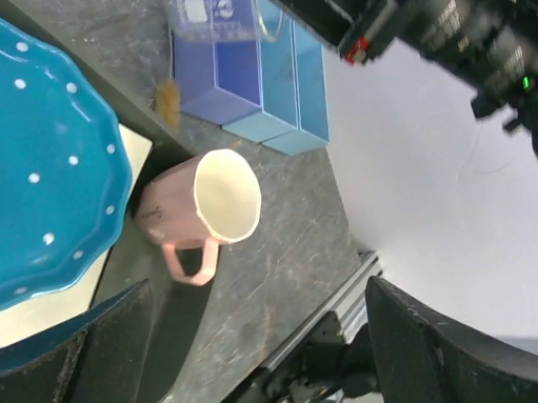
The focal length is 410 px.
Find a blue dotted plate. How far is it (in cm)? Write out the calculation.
Position in the image: (27, 172)
Edges: (26, 35), (26, 299)
Size in pixels = 299 - 35 = 264 px
Actual size ≈ 18.6 cm
Depth = focal length · actual size / size in pixels = 410 · 18.6 / 264 = 28.9 cm
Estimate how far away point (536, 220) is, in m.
0.633
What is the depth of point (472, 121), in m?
0.634
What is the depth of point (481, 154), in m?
0.643
